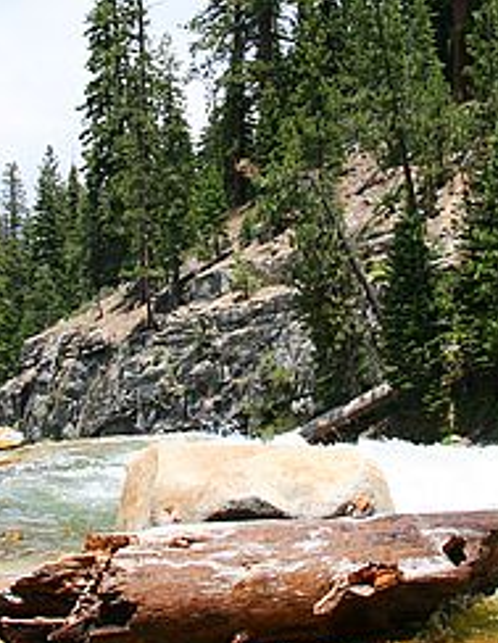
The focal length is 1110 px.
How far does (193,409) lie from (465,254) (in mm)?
15143

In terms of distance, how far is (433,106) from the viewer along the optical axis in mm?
36413

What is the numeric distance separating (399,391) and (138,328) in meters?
17.3

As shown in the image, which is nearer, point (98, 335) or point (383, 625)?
point (383, 625)

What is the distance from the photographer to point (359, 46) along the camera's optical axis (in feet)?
119

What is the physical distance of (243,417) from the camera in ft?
139

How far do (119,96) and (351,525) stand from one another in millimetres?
47197

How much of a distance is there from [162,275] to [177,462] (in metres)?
37.7

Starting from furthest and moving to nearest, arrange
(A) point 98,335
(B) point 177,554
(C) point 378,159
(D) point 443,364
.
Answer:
(A) point 98,335
(C) point 378,159
(D) point 443,364
(B) point 177,554

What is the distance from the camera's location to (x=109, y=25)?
194 ft

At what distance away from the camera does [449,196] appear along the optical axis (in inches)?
1542

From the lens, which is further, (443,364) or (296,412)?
(296,412)

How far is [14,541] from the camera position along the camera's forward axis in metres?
16.4

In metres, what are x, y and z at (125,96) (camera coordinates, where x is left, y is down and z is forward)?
(5.81, -10.60, 51.75)

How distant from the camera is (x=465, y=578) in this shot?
9.16 metres

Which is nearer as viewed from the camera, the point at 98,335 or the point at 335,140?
the point at 335,140

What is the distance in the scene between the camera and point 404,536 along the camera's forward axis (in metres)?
9.27

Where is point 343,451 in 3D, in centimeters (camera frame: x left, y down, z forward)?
(-99, 133, 1165)

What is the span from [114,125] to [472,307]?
27.5 metres

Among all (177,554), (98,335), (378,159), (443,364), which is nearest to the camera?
(177,554)

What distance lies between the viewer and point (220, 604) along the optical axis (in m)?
8.64

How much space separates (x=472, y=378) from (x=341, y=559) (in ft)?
84.0

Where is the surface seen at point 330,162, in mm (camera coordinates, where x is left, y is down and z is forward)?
(-2743, -5364, 36780)
